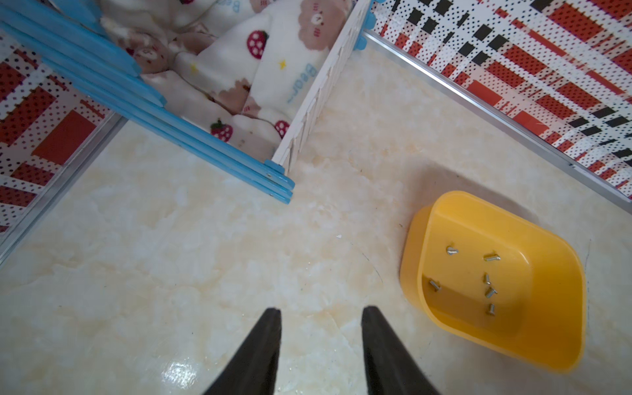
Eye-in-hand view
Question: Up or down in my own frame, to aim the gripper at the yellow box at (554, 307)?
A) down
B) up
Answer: A

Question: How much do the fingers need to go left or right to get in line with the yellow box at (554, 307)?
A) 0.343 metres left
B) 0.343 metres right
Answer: B

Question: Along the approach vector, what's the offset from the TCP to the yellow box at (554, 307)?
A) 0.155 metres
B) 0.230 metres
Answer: A

